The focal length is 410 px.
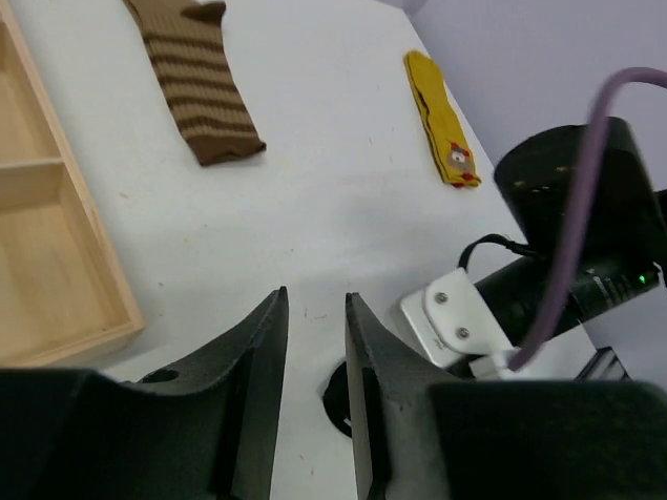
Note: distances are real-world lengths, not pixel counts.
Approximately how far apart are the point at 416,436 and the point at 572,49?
761mm

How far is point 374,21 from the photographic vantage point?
675 millimetres

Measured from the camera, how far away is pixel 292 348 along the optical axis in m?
0.34

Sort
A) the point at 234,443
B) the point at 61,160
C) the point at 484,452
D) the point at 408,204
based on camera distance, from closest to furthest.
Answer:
1. the point at 484,452
2. the point at 234,443
3. the point at 61,160
4. the point at 408,204

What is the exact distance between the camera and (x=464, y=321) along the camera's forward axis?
0.20 metres

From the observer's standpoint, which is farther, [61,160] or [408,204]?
[408,204]

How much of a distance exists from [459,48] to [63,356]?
785mm

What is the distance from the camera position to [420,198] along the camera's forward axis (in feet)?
1.77

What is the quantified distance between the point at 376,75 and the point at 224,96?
0.940ft

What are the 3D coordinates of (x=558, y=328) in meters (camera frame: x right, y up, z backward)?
(0.141, -0.049, -0.257)

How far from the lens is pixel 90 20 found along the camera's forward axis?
355 mm

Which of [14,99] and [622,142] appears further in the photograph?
[14,99]

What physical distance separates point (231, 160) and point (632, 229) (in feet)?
1.01

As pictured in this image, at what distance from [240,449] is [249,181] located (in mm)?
332

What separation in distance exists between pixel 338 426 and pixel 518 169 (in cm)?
23.7

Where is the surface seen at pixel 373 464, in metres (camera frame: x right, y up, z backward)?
(0.006, -0.033, -0.062)

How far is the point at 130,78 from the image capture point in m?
0.35

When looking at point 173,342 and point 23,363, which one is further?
point 173,342

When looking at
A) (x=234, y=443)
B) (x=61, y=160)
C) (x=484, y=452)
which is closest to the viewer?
(x=484, y=452)

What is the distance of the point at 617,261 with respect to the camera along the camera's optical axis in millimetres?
242

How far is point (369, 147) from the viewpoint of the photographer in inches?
20.47

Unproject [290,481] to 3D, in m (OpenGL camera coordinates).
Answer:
(-0.031, -0.167, -0.294)

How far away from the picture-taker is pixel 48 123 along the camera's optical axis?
0.25m
